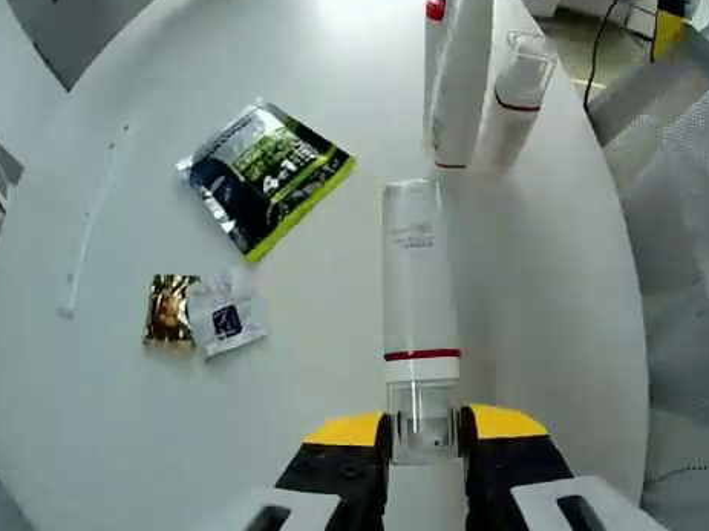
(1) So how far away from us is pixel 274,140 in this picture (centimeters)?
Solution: About 28.5 cm
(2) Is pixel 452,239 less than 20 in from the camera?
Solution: Yes
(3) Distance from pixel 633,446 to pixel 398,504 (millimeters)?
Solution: About 181 mm
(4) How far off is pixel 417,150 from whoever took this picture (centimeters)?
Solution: About 25.7 cm
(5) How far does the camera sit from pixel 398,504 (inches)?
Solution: About 6.7 in
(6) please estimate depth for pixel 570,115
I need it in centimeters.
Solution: About 24.9 cm
